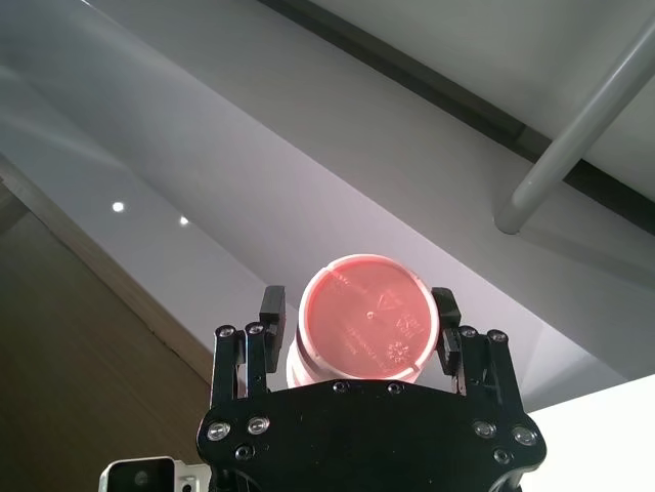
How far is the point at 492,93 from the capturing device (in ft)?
2.74

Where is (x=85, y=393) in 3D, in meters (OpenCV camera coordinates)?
(-0.623, 0.363, 1.019)

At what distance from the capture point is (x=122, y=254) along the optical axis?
1163 millimetres

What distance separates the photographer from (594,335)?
60.9 centimetres

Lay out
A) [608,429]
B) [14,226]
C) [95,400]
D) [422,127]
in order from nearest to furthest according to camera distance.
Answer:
[608,429] → [422,127] → [95,400] → [14,226]

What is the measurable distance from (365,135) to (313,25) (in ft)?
1.46

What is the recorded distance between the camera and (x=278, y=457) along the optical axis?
0.10m

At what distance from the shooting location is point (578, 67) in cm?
70.8

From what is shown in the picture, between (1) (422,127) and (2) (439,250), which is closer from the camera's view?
(2) (439,250)

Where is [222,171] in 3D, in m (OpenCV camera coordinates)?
(-0.254, -0.187, 0.957)

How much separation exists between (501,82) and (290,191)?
480 millimetres

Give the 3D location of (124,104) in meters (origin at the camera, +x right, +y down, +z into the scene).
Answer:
(-0.552, -0.393, 1.075)

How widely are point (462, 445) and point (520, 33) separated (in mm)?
838

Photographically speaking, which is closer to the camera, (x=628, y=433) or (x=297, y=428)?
(x=297, y=428)

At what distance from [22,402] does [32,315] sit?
231mm

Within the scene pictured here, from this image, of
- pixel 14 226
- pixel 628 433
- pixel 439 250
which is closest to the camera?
pixel 628 433

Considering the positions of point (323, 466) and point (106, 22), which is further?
point (106, 22)

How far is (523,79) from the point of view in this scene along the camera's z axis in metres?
0.78

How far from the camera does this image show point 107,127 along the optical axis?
124.2 centimetres

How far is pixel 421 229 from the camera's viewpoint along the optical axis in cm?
67.4

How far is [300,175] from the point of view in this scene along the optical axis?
0.78m

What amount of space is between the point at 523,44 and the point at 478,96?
0.467ft

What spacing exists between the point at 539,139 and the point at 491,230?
30.1 cm
